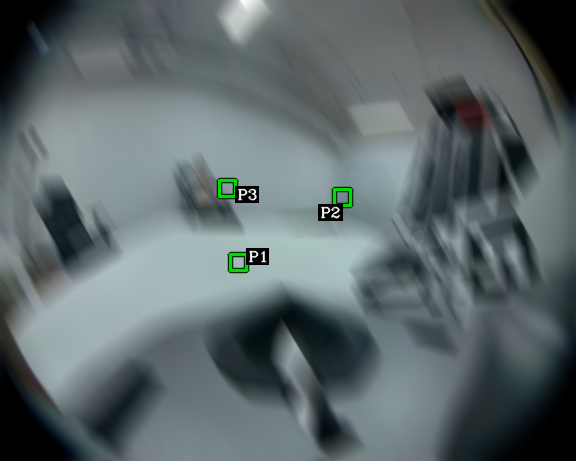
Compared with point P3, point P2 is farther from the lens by 191 cm.
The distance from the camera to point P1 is 27 cm.
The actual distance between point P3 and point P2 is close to 348 cm.
